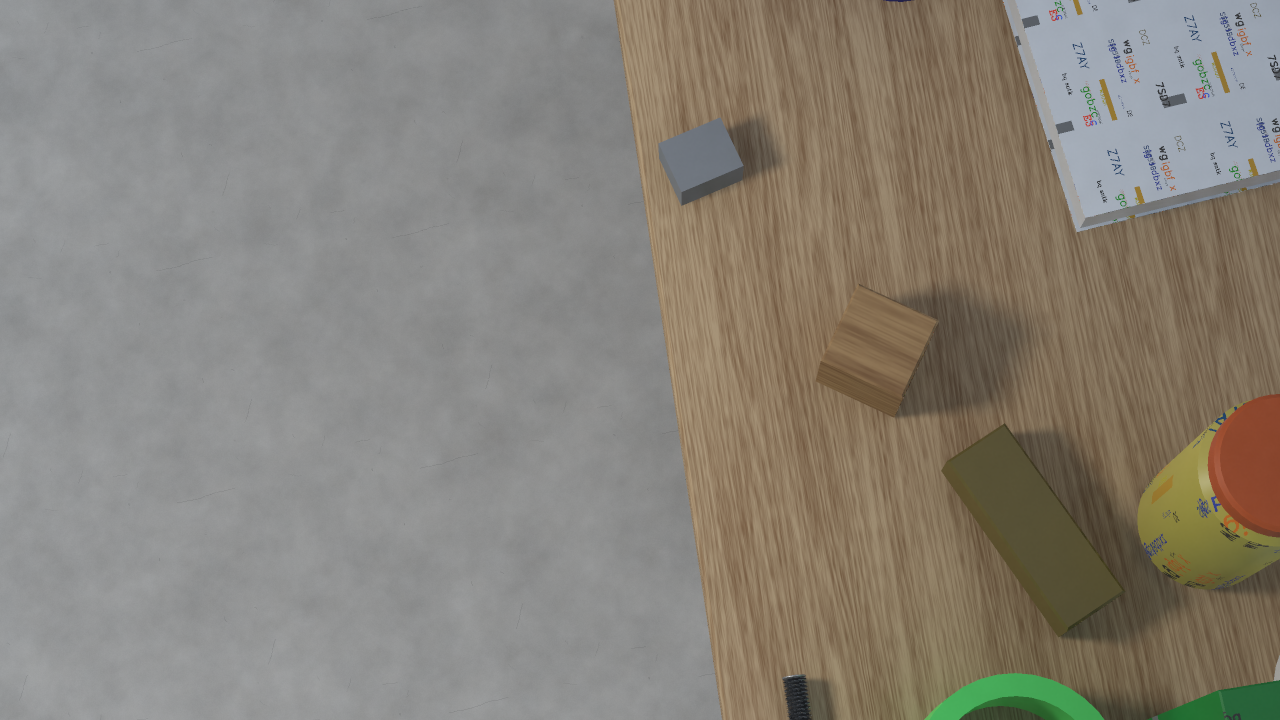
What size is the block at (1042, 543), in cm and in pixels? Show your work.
Actual size ≈ 9.8 cm
Endpoints: (972, 444), (1092, 614)
Size in pixels = √((1092 - 972)² + (614 - 444)²) = 208 px
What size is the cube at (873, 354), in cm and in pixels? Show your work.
Actual size ≈ 5.3 cm
Endpoints: (853, 398), (898, 302)
Size in pixels = √((898 - 853)² + (398 - 302)²) = 106 px
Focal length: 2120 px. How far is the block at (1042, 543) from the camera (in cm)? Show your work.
Distance = focal length · actual size / size in pixels = 2120 · 9.8 / 208 = 99.9 cm
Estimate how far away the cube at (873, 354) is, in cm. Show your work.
Distance = focal length · actual size / size in pixels = 2120 · 5.3 / 106 = 106.0 cm
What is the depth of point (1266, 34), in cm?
107.6
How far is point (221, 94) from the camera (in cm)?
205.5
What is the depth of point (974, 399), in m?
1.055
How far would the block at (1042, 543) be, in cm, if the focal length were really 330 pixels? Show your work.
Distance = focal length · actual size / size in pixels = 330 · 9.8 / 208 = 15.5 cm
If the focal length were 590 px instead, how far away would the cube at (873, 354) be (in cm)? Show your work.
Distance = focal length · actual size / size in pixels = 590 · 5.3 / 106 = 29.5 cm
